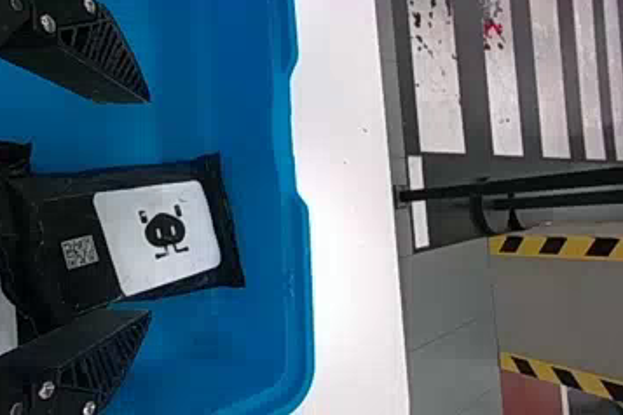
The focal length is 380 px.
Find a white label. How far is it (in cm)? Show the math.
Position in the image: (156, 218)
Opposite edges: (146, 187), (175, 279)
Size in the image = √((175 - 146)² + (279 - 187)²) = 96 px
True size ≈ 5.3 cm
Depth = focal length · true size / size in the image = 380 · 5.3 / 96 = 21.0 cm
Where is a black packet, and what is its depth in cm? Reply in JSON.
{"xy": [105, 236], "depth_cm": 18.9}
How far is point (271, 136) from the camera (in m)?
0.226
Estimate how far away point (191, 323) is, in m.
0.251
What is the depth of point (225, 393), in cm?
20.6
